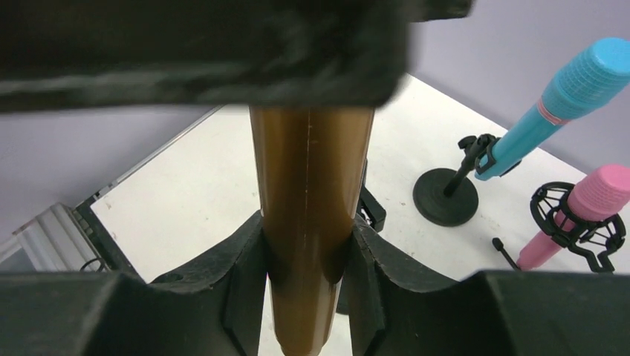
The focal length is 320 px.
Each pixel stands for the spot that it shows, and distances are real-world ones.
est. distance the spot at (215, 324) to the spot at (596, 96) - 31.9 centimeters.
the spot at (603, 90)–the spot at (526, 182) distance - 40.8 centimeters.
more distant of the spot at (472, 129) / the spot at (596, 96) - The spot at (472, 129).
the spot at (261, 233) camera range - 11.5 centimeters.
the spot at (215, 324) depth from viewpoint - 6.3 centimeters.
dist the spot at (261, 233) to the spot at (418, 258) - 49.1 centimeters.
